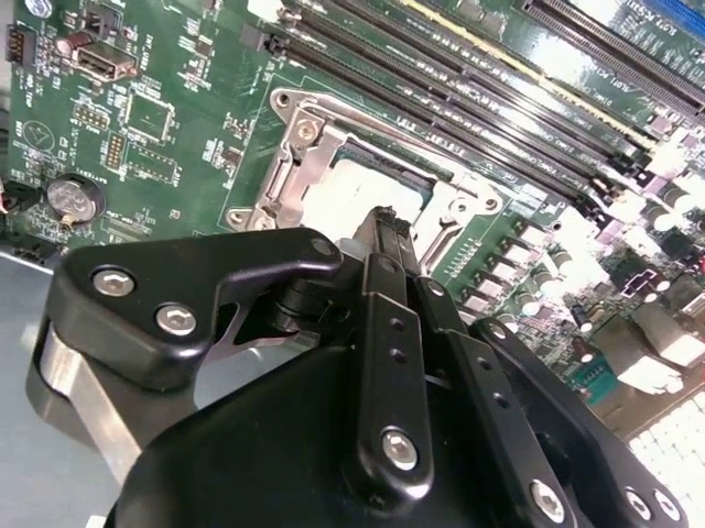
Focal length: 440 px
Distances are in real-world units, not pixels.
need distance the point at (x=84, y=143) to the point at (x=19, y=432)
About 111 mm.

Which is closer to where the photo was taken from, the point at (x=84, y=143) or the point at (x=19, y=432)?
Going with the point at (x=19, y=432).

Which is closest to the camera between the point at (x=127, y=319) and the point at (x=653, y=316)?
Closer: the point at (x=127, y=319)

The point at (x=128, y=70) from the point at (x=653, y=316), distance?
Looks like 245 mm.

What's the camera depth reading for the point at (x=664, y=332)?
It's about 192 mm away.

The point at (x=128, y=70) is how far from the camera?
About 157 mm from the camera.

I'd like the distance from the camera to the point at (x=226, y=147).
Estimated at 175 mm.

